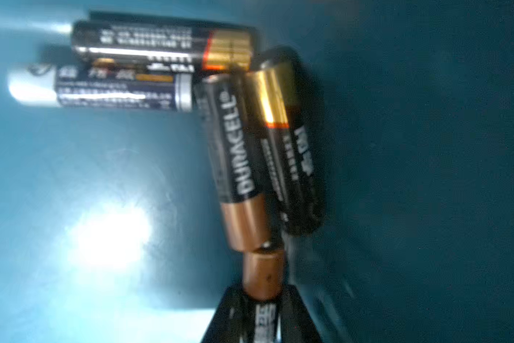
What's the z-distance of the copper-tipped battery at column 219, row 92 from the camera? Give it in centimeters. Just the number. 6.2
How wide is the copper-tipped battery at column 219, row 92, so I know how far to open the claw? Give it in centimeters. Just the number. 1.1
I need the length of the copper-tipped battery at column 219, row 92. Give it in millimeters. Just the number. 46
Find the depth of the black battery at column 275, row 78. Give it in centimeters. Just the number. 6.4
